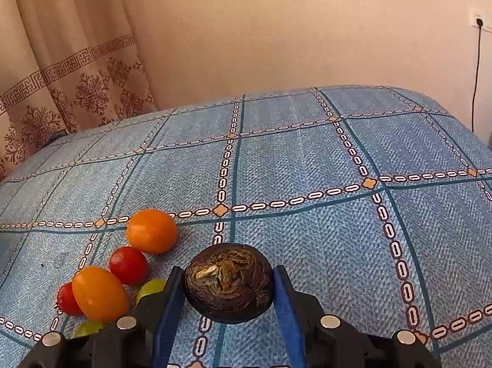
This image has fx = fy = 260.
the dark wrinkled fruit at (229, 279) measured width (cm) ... 3.7
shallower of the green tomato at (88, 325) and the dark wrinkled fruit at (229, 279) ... dark wrinkled fruit
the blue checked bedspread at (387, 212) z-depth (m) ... 0.169
